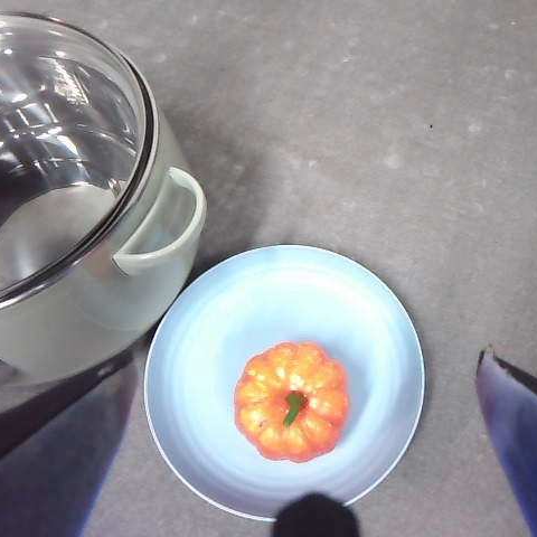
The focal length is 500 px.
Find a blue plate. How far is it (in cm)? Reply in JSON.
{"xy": [220, 323], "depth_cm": 39.9}
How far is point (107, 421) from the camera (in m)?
0.099
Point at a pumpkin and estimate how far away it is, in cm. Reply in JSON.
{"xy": [291, 401], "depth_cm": 31.9}
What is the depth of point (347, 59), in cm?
52.9
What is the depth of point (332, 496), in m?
0.337
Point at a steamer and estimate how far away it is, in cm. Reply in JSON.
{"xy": [110, 301], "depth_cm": 31.8}
